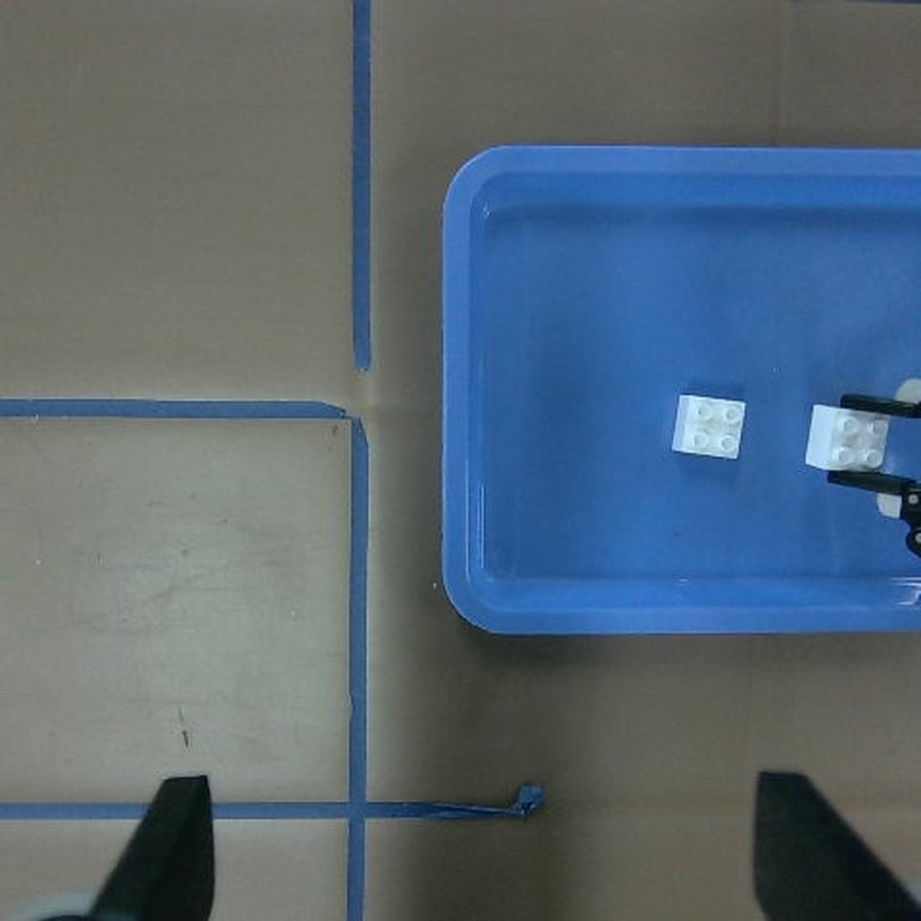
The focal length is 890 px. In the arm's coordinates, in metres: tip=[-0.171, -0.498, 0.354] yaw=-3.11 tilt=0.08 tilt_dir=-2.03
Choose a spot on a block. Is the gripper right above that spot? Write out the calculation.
Block: at (707, 423)
Spot straight below the gripper: (422, 536)
Error right in the picture ≈ 0.161 m
Error up in the picture ≈ 0.064 m
Picture right, in the arm's axes = (cos(yaw), sin(yaw)) = (cos(-3.11), sin(-3.11)) = (-1.000, -0.032)
Picture up, in the arm's axes = (-sin(yaw), cos(yaw)) = (0.032, -1.000)
Move = error right × picture right + error up × picture up = 0.161 × (-1.000, -0.032) + 0.064 × (0.032, -1.000) = (-0.159, -0.069) m
New position = tip + move = (-0.171, -0.498) + (-0.159, -0.069) = (-0.330, -0.567) m
Length of the move = √((-0.159)² + (-0.069)²) = 0.173 m
Lined up (within 0.02 m)? 0.173 ≥ 0.02, so no
